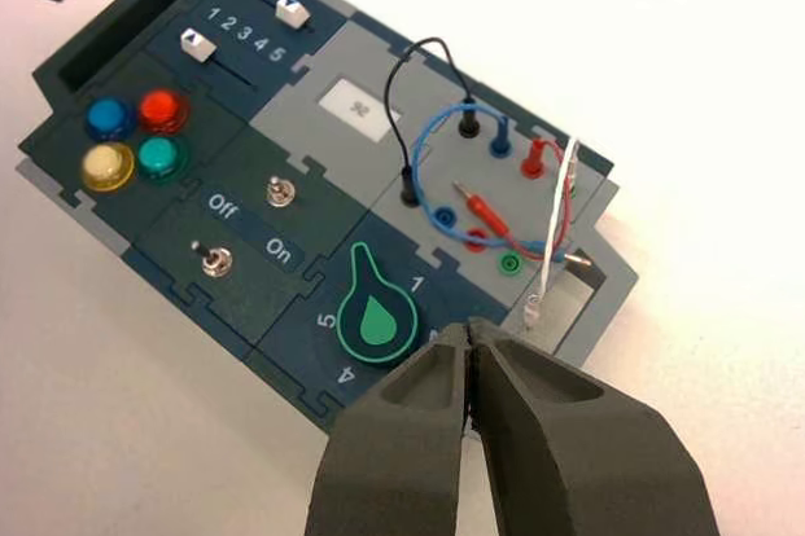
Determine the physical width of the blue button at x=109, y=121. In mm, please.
28
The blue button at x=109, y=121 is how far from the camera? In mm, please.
344
